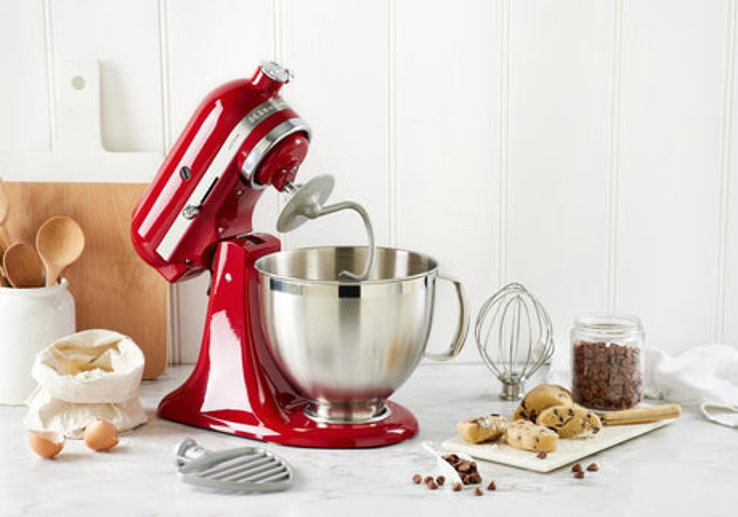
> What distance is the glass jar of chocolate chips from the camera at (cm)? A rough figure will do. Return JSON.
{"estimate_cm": 174}
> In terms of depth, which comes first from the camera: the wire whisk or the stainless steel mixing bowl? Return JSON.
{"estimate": "stainless steel mixing bowl"}
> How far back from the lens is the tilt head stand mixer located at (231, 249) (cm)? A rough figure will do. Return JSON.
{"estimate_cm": 170}
